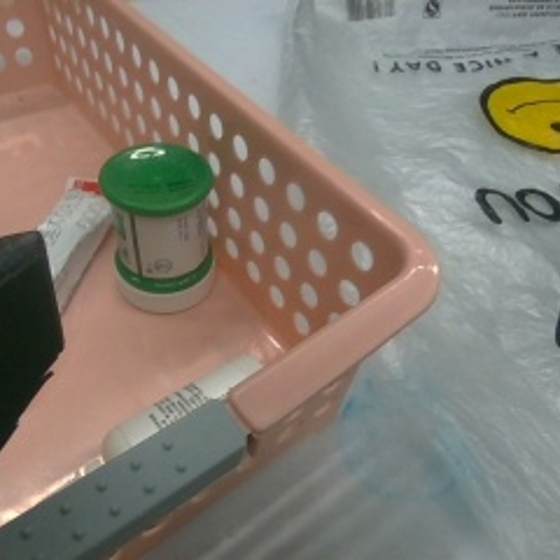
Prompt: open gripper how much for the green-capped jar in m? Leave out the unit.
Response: 0.031

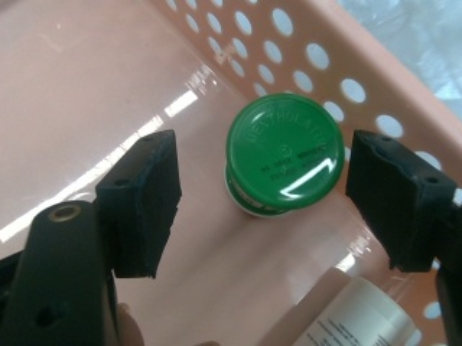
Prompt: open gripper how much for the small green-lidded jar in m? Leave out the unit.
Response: 0.038

